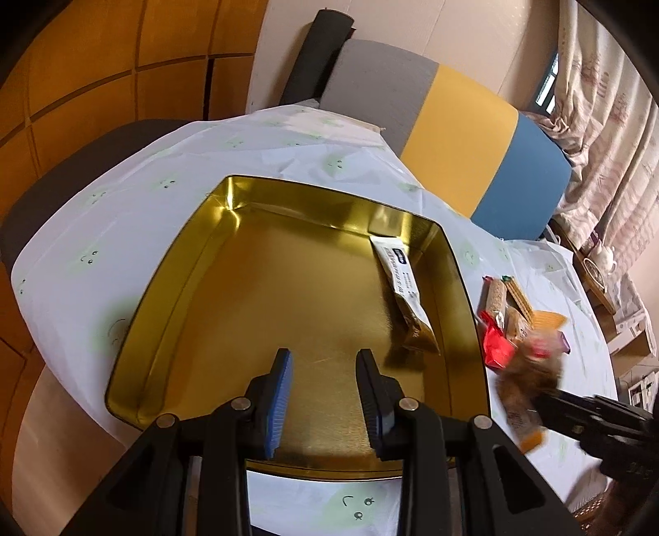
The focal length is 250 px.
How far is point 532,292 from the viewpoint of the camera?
38.6 cm

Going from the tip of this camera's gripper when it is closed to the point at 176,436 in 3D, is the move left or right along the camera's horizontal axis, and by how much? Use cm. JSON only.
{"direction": "left", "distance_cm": 4.3}

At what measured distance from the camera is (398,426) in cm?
6.9

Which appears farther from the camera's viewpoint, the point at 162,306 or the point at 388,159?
the point at 388,159

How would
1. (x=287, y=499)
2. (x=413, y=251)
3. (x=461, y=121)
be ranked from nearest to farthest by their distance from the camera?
(x=287, y=499) → (x=413, y=251) → (x=461, y=121)

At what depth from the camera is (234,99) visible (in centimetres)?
97.6

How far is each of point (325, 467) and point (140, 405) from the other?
0.15 m

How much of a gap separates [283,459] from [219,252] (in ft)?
0.68

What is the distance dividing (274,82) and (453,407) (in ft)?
4.87

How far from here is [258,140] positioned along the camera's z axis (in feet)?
1.44

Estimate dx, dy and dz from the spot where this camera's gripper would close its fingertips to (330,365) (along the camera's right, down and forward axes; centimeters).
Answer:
(0.7, 3.1, 7.7)

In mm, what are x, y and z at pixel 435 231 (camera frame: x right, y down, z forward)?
(142, -71, 291)

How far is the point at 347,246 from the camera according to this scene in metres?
0.30

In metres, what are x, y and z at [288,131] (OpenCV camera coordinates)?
(-0.082, -0.361, 0.501)

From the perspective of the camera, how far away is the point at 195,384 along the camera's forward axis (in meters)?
0.17

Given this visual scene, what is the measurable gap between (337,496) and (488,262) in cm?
41.7

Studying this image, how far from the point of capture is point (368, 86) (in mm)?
714

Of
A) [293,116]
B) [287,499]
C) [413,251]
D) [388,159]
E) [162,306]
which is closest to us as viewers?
[287,499]

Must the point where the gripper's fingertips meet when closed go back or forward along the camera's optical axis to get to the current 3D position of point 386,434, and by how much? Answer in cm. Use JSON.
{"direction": "back", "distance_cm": 6.4}

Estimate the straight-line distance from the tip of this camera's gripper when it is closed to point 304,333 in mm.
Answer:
91

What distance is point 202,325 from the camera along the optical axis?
20.0cm

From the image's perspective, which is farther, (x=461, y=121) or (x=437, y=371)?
(x=461, y=121)

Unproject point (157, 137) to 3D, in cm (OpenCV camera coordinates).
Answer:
(-36.9, -33.5, 39.8)

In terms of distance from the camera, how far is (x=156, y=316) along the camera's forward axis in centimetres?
16.9

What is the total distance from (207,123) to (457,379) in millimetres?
685

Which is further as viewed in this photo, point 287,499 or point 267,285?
point 267,285

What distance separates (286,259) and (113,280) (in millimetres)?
195
